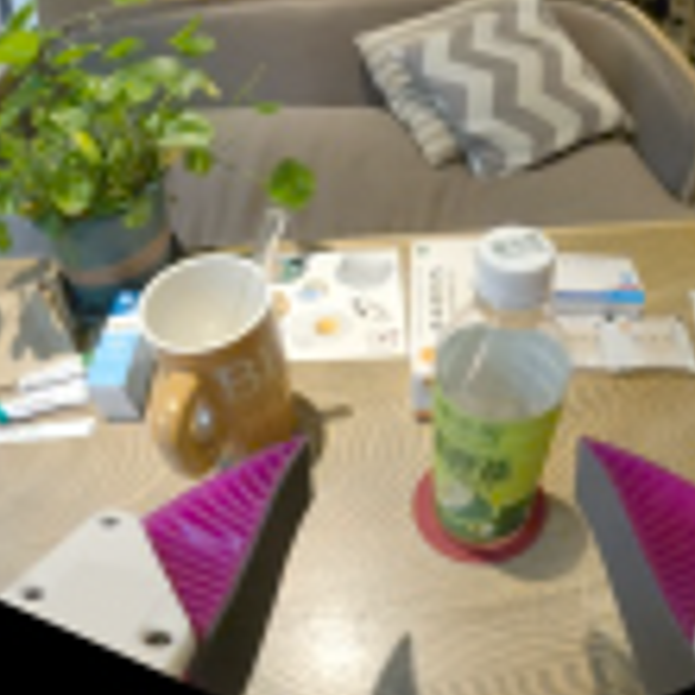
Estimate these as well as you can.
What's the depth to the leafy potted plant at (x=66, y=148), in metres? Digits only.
0.384
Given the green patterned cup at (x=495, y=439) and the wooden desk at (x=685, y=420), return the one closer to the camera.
green patterned cup
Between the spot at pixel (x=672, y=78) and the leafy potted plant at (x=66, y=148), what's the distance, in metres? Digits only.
1.124
